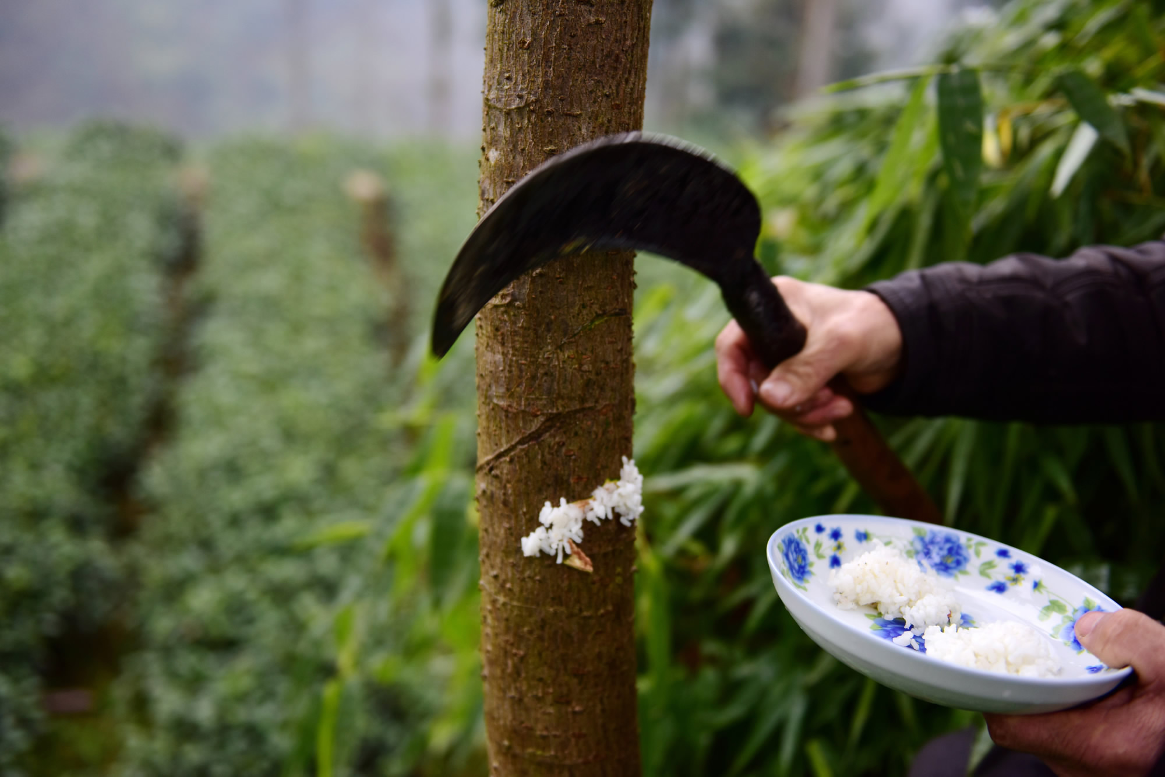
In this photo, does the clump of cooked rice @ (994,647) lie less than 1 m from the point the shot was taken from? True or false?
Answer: true
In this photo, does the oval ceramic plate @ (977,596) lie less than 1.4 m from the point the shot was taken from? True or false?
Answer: true
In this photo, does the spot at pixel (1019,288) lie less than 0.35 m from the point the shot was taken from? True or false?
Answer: false
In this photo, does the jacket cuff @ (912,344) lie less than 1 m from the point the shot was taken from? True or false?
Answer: true
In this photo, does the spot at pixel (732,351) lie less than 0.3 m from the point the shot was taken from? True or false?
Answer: false
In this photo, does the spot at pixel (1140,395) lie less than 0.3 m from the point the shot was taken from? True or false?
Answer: false
